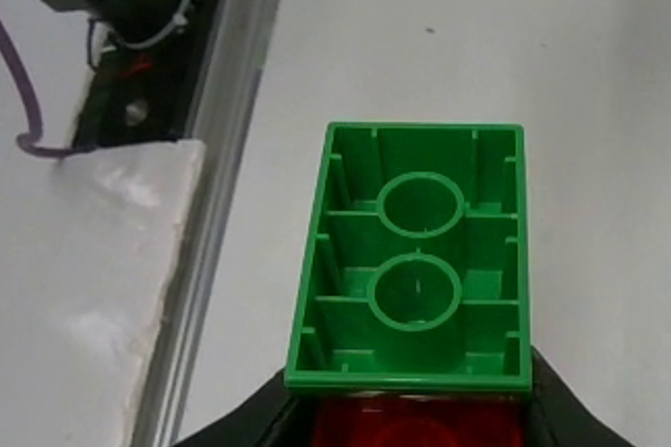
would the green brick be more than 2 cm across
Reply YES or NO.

YES

